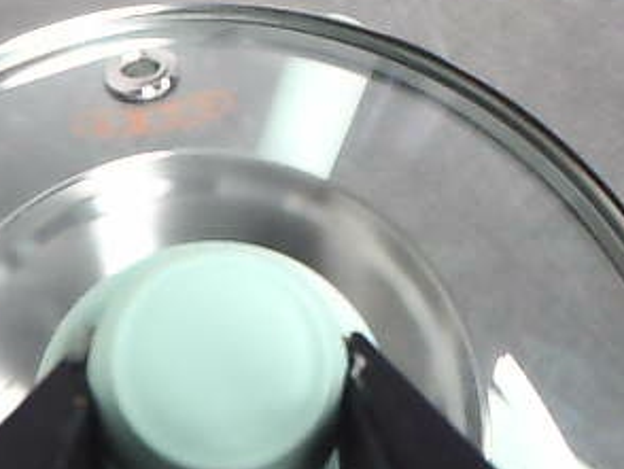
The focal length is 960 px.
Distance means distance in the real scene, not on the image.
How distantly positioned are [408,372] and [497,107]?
50 millimetres

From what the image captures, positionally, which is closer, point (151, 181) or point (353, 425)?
point (353, 425)

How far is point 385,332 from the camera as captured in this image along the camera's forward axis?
0.592ft

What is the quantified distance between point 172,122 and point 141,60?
13 millimetres

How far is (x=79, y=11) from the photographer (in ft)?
1.61

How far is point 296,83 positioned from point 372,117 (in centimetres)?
1.6

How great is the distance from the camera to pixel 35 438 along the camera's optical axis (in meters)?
0.09

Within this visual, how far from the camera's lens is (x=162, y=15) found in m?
0.17

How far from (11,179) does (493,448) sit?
0.10 meters

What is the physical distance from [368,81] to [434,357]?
0.05 metres

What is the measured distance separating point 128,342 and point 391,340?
83 millimetres

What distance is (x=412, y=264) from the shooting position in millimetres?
189

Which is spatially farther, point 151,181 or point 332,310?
point 151,181

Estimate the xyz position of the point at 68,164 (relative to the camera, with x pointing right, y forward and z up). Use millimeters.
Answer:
(-45, 175, 13)

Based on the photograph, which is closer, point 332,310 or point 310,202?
point 332,310

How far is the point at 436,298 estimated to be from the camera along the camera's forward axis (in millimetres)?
192

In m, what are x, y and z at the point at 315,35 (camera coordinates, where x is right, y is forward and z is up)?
(0.001, 0.179, 0.037)

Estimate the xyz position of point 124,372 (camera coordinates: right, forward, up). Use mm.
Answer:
(-20, 104, -15)

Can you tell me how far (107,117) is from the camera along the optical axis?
17.7cm

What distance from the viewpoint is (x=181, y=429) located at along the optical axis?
0.10 m

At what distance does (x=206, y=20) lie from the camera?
0.578 ft
